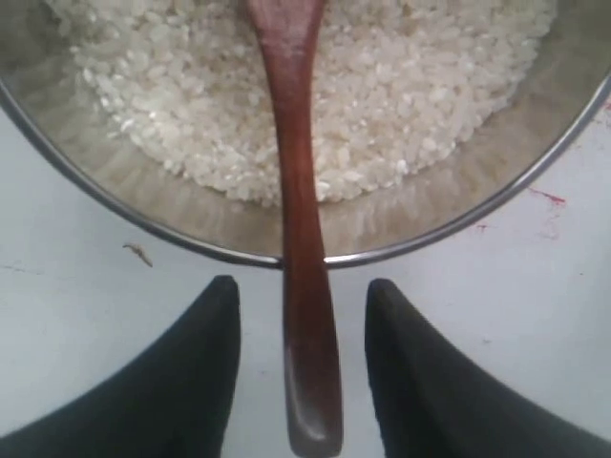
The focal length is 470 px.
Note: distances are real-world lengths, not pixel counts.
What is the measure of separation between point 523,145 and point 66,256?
0.17 m

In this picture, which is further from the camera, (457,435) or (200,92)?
(200,92)

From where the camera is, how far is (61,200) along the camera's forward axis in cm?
17.8

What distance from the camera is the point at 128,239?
189 millimetres

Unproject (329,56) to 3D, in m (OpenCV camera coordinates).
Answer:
(0.007, -0.042, 0.132)

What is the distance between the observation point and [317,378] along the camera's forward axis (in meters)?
0.12

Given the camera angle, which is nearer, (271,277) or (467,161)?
(467,161)

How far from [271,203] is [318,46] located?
0.05 metres

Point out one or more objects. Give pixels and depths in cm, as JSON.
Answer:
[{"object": "dark wooden spoon", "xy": [298, 172], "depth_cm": 10.9}, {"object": "steel bowl", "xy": [87, 186], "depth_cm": 10.6}]

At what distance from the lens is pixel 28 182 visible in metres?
0.17

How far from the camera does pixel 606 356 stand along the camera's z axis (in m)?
0.26

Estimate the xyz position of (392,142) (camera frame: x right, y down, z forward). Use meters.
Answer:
(0.026, -0.019, 0.140)

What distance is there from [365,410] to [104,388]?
0.21 m

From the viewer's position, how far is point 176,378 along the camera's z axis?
76 mm

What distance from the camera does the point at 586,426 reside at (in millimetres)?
289

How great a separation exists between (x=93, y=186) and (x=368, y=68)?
79 mm

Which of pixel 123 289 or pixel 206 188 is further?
pixel 123 289

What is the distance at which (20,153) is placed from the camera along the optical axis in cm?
16.8
